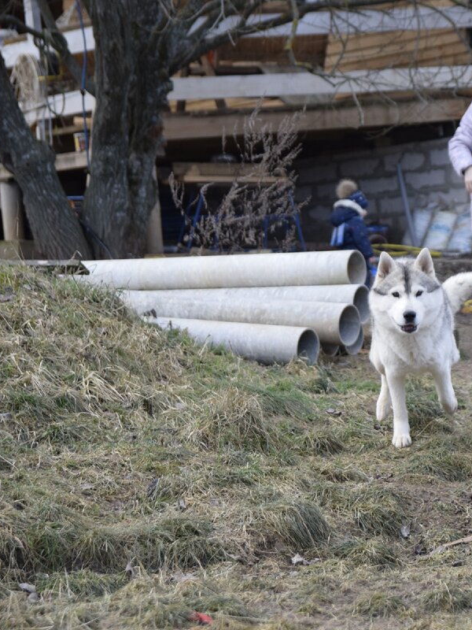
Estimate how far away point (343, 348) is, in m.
16.469
